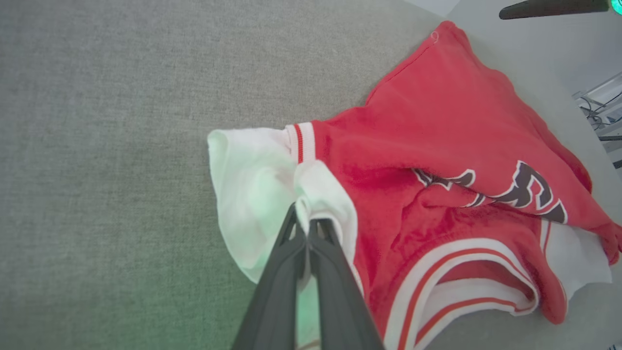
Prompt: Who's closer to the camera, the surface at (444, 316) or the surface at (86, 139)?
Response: The surface at (86, 139).

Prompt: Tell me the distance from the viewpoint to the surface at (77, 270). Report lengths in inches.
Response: 4.0 inches.

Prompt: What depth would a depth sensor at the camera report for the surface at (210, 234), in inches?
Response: 4.9 inches.

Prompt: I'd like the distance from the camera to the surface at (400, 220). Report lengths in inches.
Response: 5.6 inches.

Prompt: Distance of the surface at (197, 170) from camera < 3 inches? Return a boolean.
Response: False

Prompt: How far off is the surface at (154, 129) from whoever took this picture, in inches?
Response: 5.1 inches.

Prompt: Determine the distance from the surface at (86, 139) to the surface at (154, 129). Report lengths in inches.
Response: 1.2 inches.

